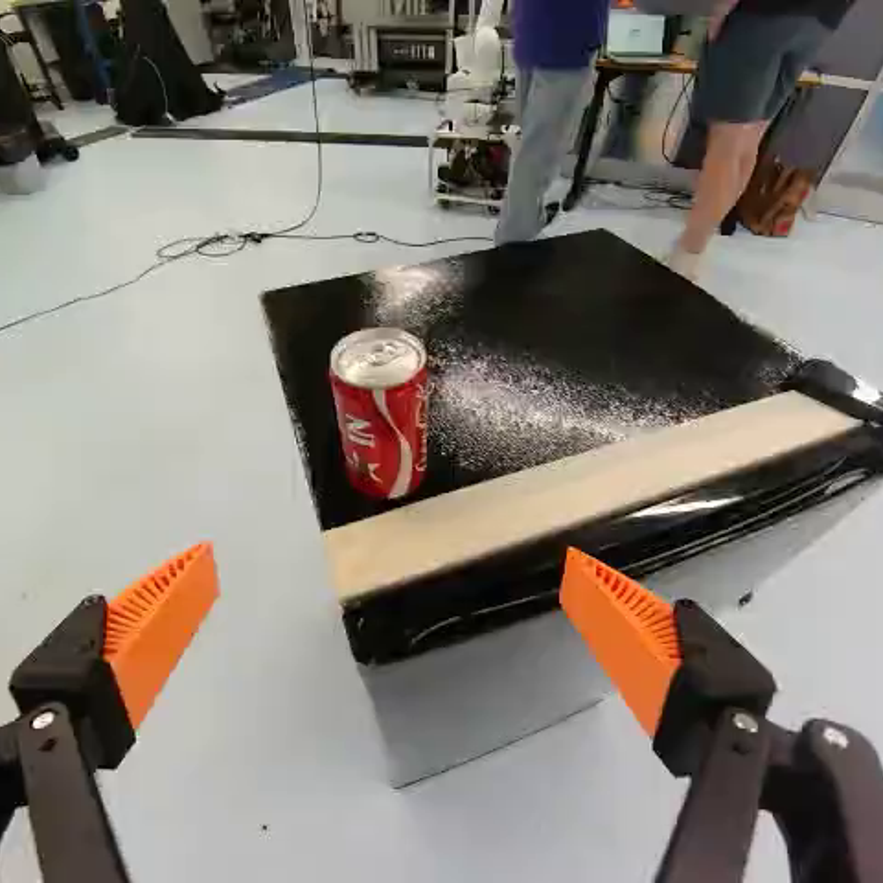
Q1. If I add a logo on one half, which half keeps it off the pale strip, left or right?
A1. left

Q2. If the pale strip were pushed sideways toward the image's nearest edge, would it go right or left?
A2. right

